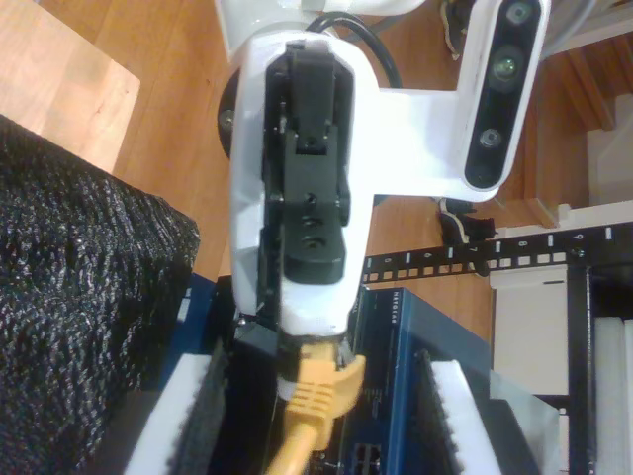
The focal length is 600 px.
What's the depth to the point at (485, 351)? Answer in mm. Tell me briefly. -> In this image, the depth of the point at (485, 351) is roughly 707 mm.
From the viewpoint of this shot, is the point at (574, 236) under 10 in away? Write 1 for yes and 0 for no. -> 0
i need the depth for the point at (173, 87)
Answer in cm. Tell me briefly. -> From the viewpoint of this photo, the point at (173, 87) is 180.7 cm away.
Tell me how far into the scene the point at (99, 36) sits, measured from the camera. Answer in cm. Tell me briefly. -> In this image, the depth of the point at (99, 36) is roughly 161.7 cm.
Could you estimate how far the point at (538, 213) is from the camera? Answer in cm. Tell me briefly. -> Measured from the camera, the point at (538, 213) is 309.2 cm away.
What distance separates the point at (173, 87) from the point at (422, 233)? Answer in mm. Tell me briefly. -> Measured point to point, the point at (173, 87) and the point at (422, 233) are 1451 mm apart.
